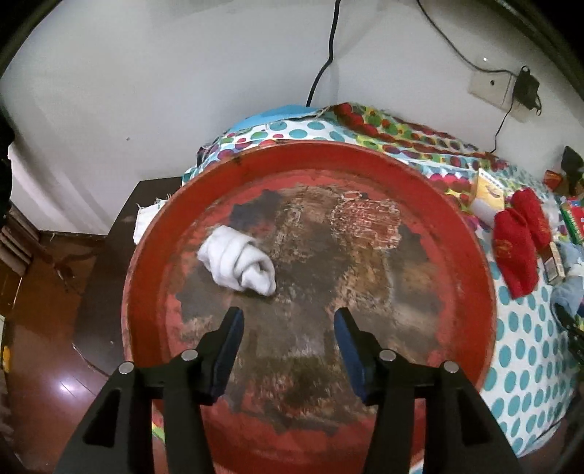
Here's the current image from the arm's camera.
> How far into the scene is the point at 273,178, counting from the camera (m)?
0.256 meters.
> Is the point at 145,304 more remote from the camera than the point at 183,198? Write 1 for yes and 0 for no.
0
> How much distance separates the camera from the point at 108,166 (m)?
0.485 meters.
